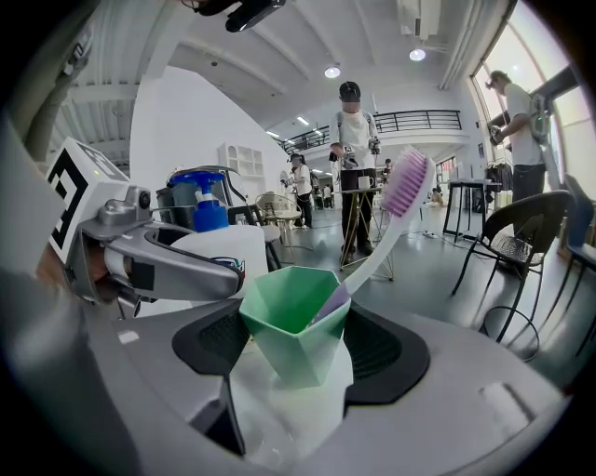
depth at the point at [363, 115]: 105.7 centimeters
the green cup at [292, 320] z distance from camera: 10.8 centimeters
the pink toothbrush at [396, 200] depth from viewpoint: 5.3 centimeters
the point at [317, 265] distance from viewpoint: 128.9 centimeters
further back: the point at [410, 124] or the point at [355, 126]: the point at [410, 124]
